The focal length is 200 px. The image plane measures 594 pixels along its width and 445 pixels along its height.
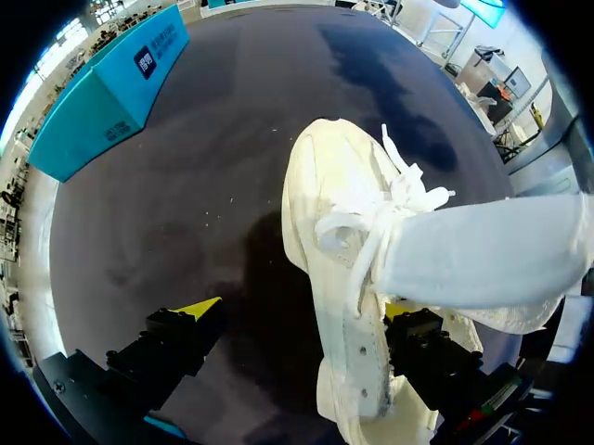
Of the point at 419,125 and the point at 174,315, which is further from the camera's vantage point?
the point at 419,125

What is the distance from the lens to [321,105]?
20.5cm

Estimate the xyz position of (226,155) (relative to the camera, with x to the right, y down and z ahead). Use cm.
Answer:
(-7.1, -7.5, 18.6)

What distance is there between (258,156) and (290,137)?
0.040m

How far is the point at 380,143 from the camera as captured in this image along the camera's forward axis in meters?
0.194

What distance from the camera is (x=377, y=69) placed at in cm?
23.3

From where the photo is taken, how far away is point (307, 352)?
0.147 meters

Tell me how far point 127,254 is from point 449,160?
0.420m

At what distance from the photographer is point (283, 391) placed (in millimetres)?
137

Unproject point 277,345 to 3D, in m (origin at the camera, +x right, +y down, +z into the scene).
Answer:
(-0.015, 0.103, 0.148)

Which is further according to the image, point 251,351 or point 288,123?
point 288,123

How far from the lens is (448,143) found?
204 millimetres

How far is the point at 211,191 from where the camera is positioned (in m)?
0.177

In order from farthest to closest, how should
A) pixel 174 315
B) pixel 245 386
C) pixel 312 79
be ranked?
pixel 312 79
pixel 245 386
pixel 174 315

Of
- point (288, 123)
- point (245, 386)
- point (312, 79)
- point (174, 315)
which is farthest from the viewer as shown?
point (312, 79)

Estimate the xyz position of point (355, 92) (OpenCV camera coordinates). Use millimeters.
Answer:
(83, -186, 214)

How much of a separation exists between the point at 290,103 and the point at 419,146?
0.562 feet

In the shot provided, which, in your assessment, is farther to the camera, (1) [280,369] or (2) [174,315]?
(1) [280,369]

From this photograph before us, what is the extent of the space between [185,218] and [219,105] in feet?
0.499

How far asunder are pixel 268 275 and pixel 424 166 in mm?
214

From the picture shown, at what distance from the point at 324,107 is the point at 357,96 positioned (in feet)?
0.189

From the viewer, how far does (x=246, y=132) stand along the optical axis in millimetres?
193

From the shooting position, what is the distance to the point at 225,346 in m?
0.146
